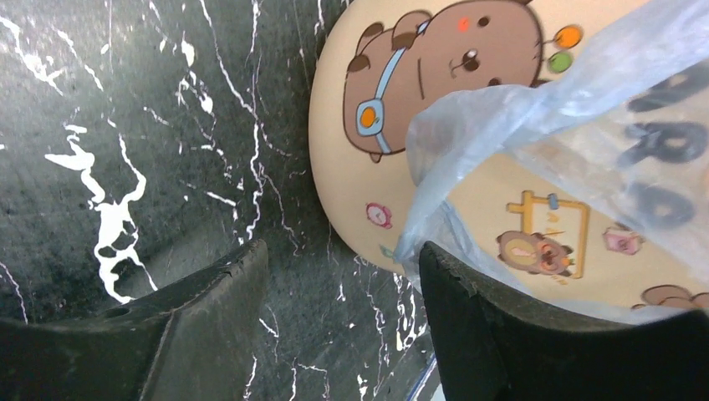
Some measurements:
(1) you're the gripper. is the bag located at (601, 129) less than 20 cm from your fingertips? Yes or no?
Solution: Yes
